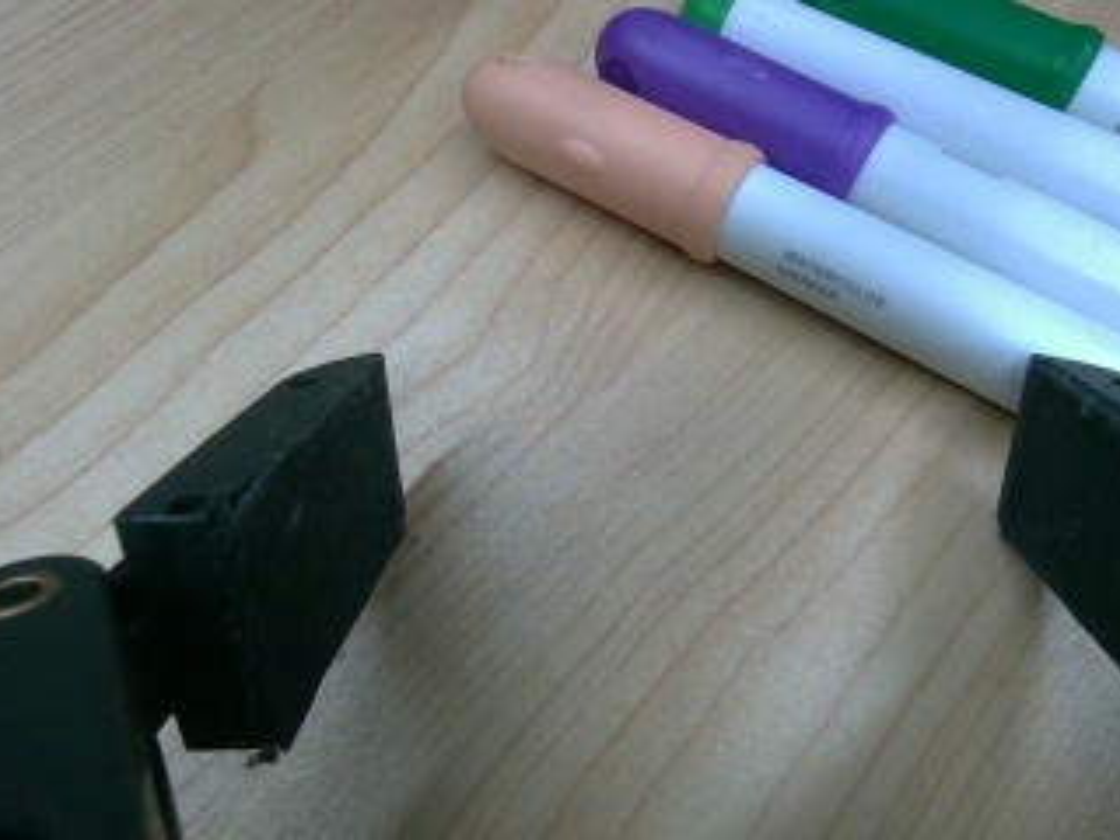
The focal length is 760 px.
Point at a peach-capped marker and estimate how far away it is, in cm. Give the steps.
Position in the image: (680, 180)
Edges: (886, 342), (931, 247)
Apparent size = √((931 - 886)² + (342 - 247)²) = 105 px
True size ≈ 1.4 cm
Distance = focal length × true size / apparent size = 760 × 1.4 / 105 = 10.1 cm
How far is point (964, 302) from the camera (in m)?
0.10
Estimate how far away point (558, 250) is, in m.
0.12
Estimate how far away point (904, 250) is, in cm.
10.0
